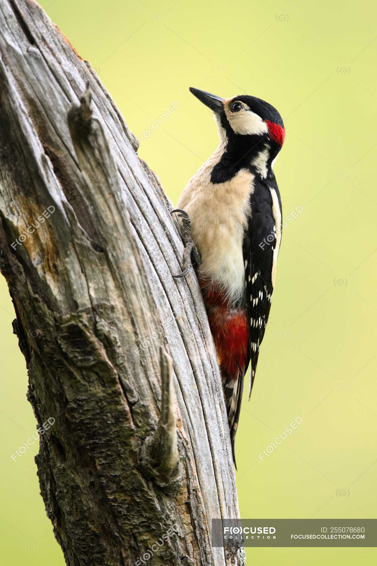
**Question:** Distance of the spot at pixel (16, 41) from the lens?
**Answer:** 0.281 m

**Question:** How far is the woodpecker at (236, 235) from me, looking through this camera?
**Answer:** 0.372 m

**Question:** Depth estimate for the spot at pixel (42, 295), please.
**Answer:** 0.272 m

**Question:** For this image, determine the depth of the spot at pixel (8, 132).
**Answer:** 0.270 m

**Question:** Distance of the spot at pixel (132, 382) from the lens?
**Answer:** 0.282 m

